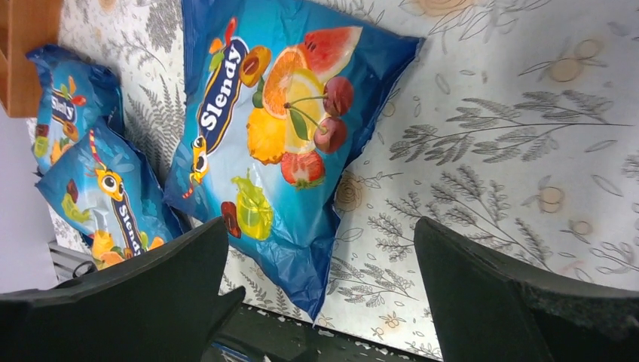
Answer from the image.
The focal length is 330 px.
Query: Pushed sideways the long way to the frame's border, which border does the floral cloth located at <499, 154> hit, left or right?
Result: left
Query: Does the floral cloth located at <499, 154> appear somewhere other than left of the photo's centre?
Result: yes
